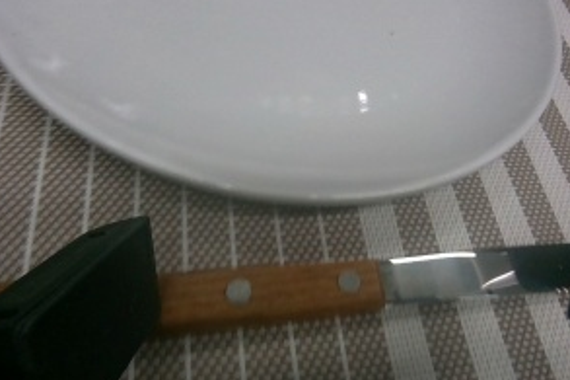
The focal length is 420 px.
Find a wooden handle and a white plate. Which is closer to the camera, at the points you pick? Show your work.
Wooden handle: at (214, 301), depth ≈ 9.7 cm
White plate: at (288, 94), depth ≈ 14.3 cm
Comparison: 9.7 < 14.3
Closer: wooden handle
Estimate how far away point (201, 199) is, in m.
0.122
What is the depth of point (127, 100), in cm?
12.4
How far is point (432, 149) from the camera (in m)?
0.130
